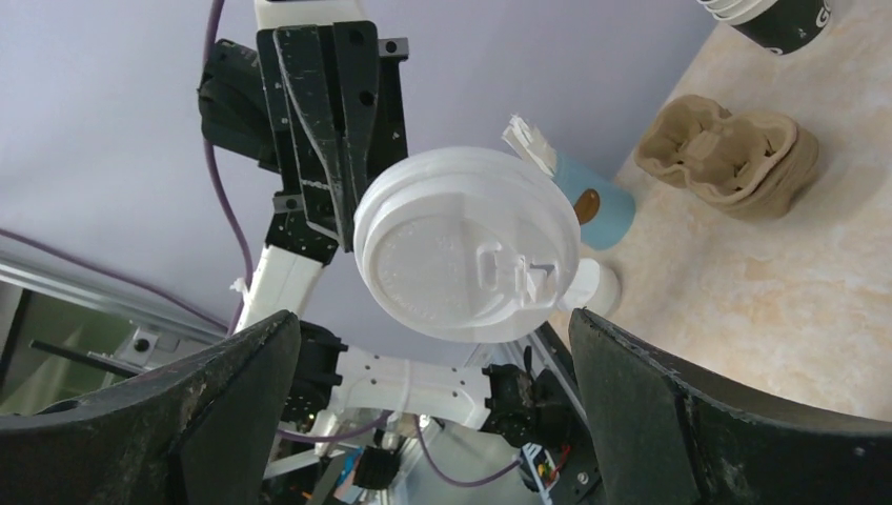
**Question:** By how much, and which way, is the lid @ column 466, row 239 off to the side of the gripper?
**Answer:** 1.1 centimeters right.

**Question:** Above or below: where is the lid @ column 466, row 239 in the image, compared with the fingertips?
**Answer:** Above.

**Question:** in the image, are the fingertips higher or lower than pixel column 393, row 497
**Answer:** Higher.

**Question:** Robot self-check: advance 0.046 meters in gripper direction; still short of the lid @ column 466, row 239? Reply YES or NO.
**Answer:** NO.

